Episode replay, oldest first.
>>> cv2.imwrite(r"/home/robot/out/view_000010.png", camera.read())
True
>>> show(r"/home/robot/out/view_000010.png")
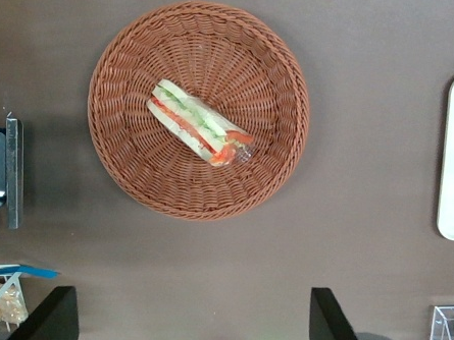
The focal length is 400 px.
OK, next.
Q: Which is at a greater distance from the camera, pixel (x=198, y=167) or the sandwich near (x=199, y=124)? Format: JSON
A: {"estimate": "pixel (x=198, y=167)"}
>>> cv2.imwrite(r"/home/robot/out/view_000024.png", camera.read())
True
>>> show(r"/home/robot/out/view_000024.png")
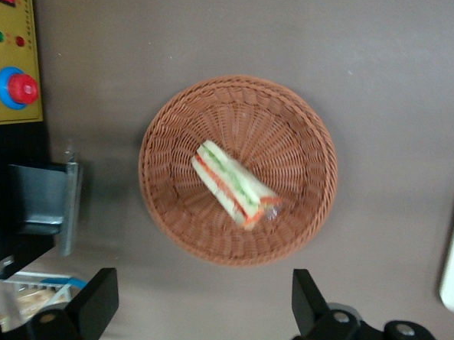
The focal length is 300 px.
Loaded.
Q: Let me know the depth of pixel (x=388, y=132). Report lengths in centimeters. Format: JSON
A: {"estimate_cm": 45}
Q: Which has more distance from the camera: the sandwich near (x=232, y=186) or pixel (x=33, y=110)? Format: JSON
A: {"estimate": "pixel (x=33, y=110)"}
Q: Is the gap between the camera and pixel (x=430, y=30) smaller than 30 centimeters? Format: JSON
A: {"estimate": false}
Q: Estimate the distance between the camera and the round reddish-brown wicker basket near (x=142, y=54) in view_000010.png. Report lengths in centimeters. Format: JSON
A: {"estimate_cm": 54}
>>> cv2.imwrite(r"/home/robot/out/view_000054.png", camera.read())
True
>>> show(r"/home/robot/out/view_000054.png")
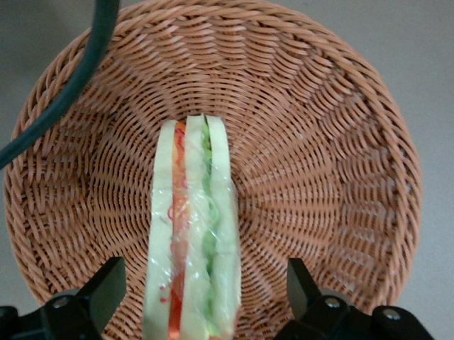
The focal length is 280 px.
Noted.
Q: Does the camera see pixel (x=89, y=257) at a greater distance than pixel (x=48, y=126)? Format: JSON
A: {"estimate": true}
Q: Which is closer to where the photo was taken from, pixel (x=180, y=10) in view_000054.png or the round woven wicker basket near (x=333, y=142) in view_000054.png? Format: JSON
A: {"estimate": "pixel (x=180, y=10) in view_000054.png"}
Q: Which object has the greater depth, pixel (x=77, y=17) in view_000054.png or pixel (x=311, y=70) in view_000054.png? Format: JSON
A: {"estimate": "pixel (x=77, y=17) in view_000054.png"}
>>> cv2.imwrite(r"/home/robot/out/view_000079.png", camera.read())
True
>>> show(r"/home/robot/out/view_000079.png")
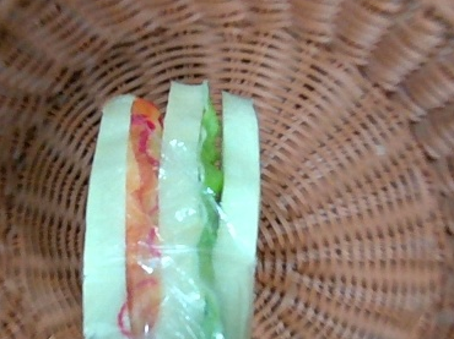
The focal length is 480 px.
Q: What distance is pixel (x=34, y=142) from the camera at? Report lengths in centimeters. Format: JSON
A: {"estimate_cm": 24}
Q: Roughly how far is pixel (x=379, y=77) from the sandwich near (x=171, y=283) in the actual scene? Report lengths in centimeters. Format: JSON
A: {"estimate_cm": 14}
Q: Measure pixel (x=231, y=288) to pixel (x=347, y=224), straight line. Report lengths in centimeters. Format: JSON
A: {"estimate_cm": 11}
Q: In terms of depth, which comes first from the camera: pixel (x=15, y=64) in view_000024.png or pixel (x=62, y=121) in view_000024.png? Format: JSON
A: {"estimate": "pixel (x=15, y=64) in view_000024.png"}
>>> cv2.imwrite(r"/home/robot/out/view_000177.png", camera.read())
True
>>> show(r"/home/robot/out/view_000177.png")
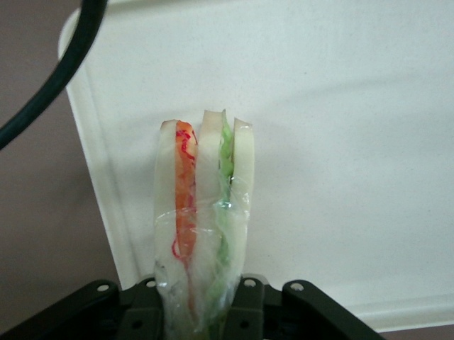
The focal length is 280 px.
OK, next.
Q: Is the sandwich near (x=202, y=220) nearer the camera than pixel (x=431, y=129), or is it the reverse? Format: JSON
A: {"estimate": "sandwich near (x=202, y=220)"}
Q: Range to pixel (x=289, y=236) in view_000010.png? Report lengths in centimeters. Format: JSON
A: {"estimate_cm": 64}
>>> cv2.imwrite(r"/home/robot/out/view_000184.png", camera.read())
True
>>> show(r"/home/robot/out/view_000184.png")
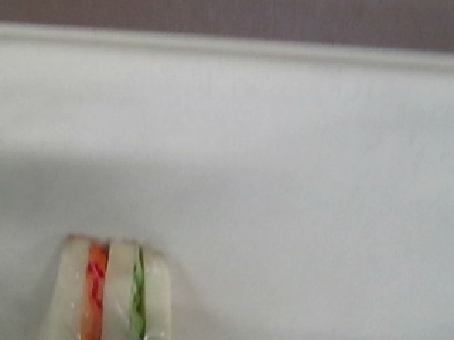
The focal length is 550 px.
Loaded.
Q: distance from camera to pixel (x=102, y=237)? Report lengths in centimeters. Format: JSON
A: {"estimate_cm": 24}
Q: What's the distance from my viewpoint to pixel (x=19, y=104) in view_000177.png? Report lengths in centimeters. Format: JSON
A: {"estimate_cm": 19}
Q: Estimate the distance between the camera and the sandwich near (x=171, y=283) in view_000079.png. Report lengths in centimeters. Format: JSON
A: {"estimate_cm": 12}
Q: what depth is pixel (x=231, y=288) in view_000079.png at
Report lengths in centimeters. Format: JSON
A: {"estimate_cm": 12}
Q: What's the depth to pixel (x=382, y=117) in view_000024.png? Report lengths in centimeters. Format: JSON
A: {"estimate_cm": 44}
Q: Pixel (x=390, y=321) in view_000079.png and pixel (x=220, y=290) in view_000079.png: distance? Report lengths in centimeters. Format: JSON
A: {"estimate_cm": 14}
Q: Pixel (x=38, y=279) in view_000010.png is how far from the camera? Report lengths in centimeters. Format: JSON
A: {"estimate_cm": 68}
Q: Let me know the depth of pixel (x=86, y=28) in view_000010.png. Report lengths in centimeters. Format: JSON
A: {"estimate_cm": 55}
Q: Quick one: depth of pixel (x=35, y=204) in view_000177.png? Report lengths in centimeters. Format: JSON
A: {"estimate_cm": 21}
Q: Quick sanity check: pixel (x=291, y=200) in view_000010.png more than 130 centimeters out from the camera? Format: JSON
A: {"estimate": false}
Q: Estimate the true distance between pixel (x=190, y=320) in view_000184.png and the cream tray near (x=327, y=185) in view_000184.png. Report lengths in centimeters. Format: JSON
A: {"estimate_cm": 9}
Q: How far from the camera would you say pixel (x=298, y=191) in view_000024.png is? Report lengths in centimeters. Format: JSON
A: {"estimate_cm": 47}
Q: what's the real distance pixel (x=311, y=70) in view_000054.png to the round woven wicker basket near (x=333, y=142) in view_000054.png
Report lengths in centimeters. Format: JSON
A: {"estimate_cm": 6}
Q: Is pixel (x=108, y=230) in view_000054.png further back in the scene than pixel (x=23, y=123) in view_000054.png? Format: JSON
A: {"estimate": true}
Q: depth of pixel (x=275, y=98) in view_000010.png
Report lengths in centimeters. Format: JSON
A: {"estimate_cm": 55}
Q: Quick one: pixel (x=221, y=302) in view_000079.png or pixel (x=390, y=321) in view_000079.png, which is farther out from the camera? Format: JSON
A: {"estimate": "pixel (x=390, y=321) in view_000079.png"}
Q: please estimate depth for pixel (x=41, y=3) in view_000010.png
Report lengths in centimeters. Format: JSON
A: {"estimate_cm": 54}
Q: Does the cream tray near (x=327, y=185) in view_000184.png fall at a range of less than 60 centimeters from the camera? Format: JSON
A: {"estimate": true}
